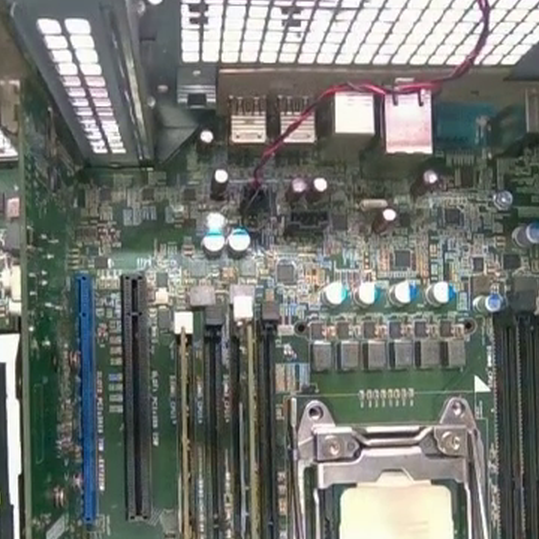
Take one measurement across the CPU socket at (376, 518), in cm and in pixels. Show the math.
True size ~ 7.4 cm
Edges: (296, 521), (487, 514)
Size in pixels = sqrt((487 - 296)**2 + (521 - 514)**2) = 191 px
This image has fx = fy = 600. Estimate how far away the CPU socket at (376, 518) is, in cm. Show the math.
Depth = focal length * true size / size in pixels = 600 * 7.4 / 191 = 23.2 cm
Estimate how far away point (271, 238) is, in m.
0.23
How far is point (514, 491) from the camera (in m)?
0.23
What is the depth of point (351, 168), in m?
0.23
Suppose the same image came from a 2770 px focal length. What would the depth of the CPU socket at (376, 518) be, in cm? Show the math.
Depth = focal length * true size / size in pixels = 2770 * 7.4 / 191 = 107.3 cm
